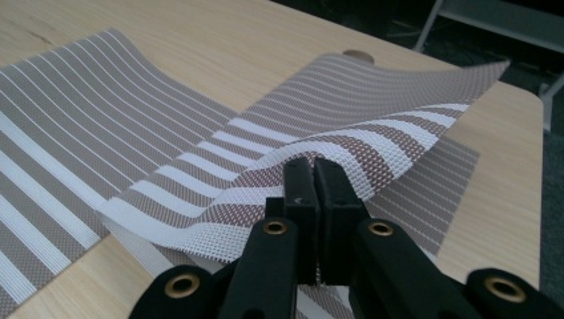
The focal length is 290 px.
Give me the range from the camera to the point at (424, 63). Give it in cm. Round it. about 43 cm
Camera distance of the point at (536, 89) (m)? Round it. about 1.63 m
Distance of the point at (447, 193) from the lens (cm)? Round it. about 27 cm
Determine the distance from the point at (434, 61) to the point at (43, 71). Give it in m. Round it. about 0.50 m
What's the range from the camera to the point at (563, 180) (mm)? about 1219 mm
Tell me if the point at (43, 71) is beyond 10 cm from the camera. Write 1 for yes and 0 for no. 1
